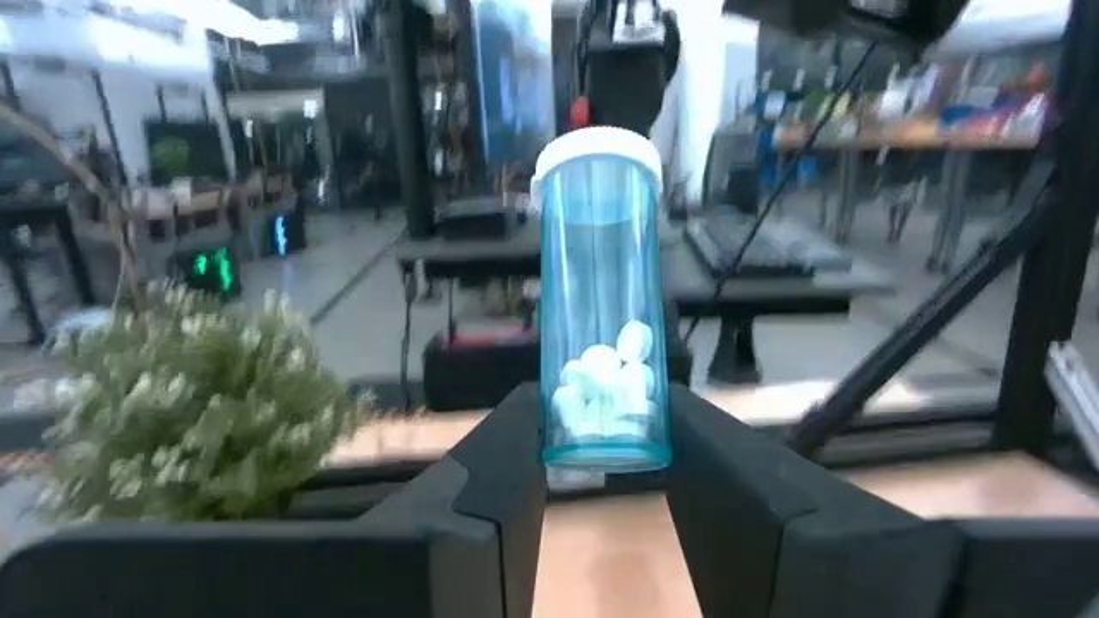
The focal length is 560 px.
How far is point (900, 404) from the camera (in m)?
0.574
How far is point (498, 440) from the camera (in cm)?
7.9
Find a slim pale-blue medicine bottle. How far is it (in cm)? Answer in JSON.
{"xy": [596, 172], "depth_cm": 10.5}
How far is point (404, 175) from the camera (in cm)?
93.2
